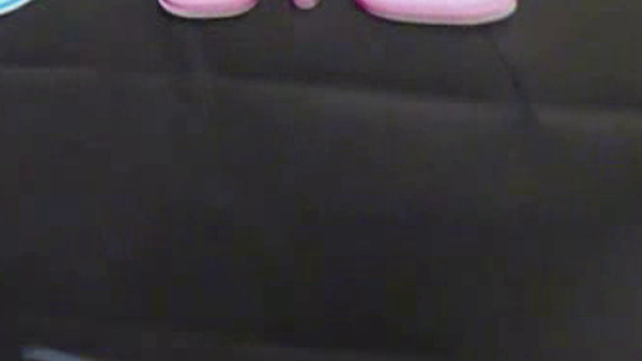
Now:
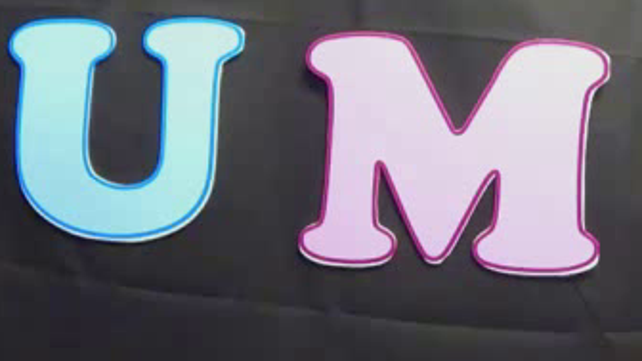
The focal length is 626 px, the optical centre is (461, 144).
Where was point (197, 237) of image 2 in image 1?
[59, 0]
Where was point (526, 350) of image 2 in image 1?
[424, 123]
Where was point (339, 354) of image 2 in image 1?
[205, 124]
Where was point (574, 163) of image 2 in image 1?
out of view
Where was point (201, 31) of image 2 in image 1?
out of view
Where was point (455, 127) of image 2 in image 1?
out of view
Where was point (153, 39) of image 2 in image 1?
out of view
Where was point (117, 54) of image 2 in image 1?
out of view
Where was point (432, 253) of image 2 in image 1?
out of view
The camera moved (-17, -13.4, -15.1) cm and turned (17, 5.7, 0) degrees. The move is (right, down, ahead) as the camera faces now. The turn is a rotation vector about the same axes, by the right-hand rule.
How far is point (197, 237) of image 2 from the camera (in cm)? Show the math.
Match in image 1: (59, 0)
Lens distortion: too large to triangulate
Depth ~ 68.6 cm
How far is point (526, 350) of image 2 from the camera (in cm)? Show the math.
Match in image 1: (424, 123)
Lens distortion: too large to triangulate
Depth ~ 71.1 cm
